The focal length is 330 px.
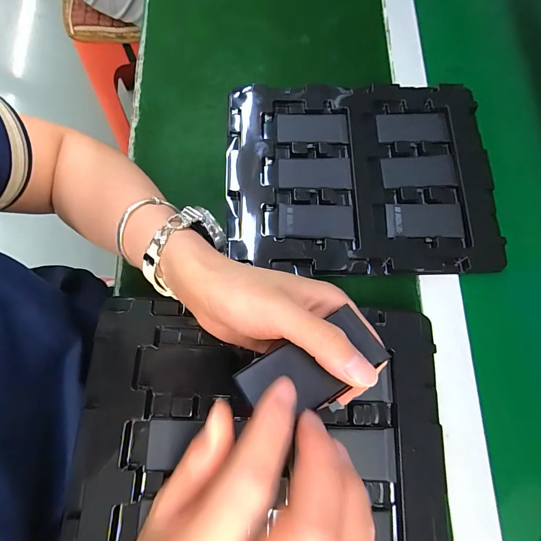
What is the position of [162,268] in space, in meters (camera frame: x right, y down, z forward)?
(-0.076, -0.001, 0.234)

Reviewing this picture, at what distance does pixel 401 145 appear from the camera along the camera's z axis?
0.361 meters

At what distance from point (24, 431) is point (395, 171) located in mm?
385

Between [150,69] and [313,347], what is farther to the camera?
[150,69]

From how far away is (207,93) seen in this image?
1.285ft

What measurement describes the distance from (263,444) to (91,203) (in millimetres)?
242

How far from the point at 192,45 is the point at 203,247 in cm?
32.6

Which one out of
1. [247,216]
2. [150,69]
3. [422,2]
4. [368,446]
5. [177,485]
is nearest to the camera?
[177,485]

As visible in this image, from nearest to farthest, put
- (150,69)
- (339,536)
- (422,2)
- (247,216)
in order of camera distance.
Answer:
(339,536), (247,216), (150,69), (422,2)

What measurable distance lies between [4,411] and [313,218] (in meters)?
0.285

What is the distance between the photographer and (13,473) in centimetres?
20.5

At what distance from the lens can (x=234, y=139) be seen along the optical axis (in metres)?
0.368

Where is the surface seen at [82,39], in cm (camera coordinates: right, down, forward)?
(-43.9, -53.9, 77.4)

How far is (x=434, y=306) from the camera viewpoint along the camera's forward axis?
328 mm

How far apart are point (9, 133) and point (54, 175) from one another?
0.044 meters

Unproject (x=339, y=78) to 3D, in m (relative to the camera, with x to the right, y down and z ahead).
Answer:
(0.089, -0.245, 0.425)

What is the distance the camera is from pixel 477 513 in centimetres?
27.7

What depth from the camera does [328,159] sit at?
358 mm

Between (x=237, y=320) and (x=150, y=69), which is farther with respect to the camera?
(x=150, y=69)

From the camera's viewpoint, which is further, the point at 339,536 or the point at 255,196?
the point at 255,196

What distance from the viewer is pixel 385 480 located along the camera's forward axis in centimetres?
24.8

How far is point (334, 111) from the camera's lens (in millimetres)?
371

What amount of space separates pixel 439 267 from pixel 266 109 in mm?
248
